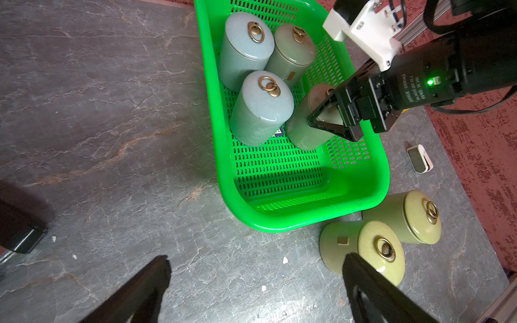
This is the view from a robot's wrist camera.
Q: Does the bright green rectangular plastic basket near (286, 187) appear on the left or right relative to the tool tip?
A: Right
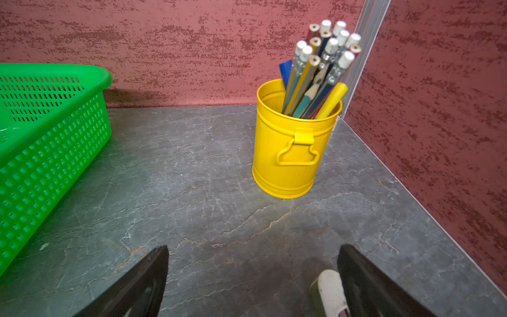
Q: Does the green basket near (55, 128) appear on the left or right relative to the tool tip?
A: Left
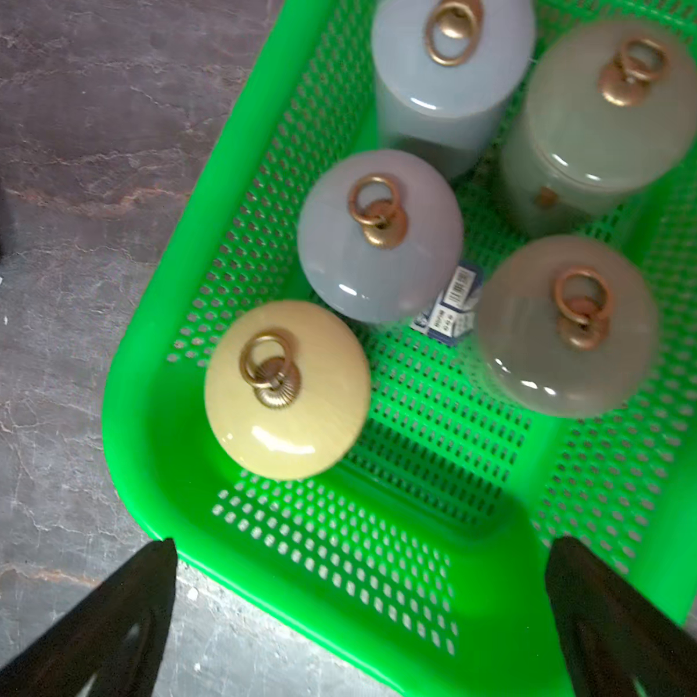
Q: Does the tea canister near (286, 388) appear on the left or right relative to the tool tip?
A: Left
